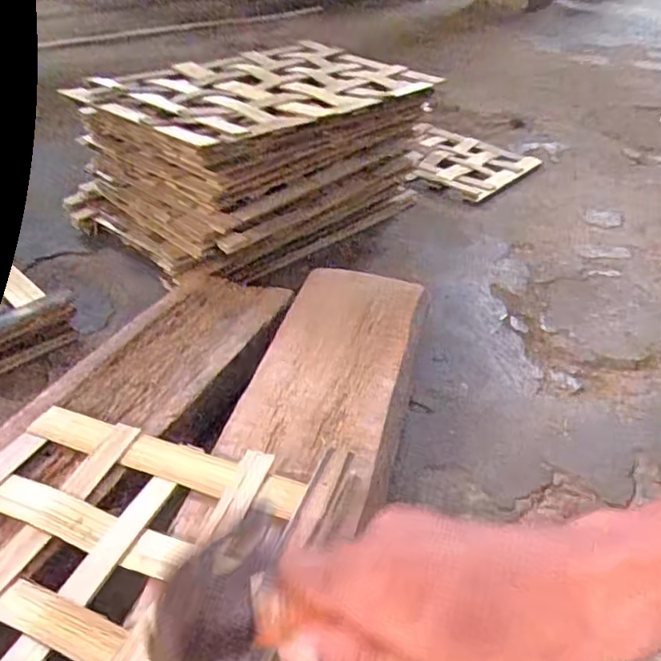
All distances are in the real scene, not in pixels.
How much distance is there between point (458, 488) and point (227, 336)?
228mm

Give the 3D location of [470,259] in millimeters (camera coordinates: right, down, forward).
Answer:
(171, -87, 737)

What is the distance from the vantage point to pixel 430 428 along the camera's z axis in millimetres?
510

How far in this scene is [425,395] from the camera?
1.774ft

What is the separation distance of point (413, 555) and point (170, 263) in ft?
1.567

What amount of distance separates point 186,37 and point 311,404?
143.1 cm

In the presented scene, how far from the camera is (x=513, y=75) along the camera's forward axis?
1.412 metres

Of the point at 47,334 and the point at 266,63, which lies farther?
the point at 266,63

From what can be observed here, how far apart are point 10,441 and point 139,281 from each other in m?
0.276

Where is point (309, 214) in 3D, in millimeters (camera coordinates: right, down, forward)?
(-24, -133, 691)

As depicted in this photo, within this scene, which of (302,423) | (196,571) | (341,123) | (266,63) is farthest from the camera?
(266,63)

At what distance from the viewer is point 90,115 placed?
25.49 inches

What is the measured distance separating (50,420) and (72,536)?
103 millimetres

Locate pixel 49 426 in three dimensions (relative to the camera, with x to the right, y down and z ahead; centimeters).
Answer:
(-20.0, 6.9, 43.0)

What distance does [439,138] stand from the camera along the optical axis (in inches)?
40.94

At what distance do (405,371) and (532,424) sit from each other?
128 millimetres

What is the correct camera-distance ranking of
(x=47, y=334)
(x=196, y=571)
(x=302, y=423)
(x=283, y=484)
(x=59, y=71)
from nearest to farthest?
(x=196, y=571) < (x=283, y=484) < (x=302, y=423) < (x=47, y=334) < (x=59, y=71)

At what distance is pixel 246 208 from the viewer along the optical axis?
60.3 cm

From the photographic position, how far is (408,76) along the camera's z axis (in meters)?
0.746

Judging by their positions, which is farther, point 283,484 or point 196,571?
point 283,484

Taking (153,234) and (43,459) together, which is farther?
(153,234)

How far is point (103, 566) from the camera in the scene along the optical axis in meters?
0.351

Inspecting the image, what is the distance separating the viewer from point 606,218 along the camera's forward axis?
32.90 inches
